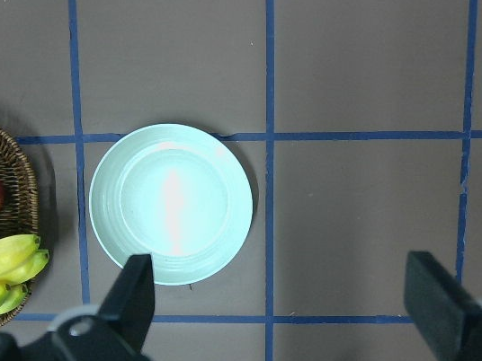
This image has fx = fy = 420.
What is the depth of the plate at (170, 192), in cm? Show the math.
Physical size ~ 19.9 cm
Edge pixels: (96, 169), (246, 237)
Size in pixels = sqrt((246 - 96)**2 + (237 - 169)**2) = 165 px
Distance from the camera = focal length * physical size / size in pixels = 420 * 19.9 / 165 = 50.7 cm
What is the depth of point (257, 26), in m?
0.504
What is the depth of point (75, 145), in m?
0.526
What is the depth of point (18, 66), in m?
0.517
